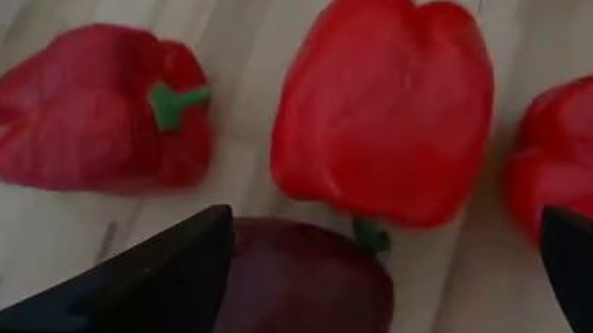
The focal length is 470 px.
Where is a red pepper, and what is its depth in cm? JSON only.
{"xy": [97, 107], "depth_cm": 16.1}
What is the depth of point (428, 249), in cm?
20.7
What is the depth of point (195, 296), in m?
0.09
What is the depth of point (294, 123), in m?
0.15
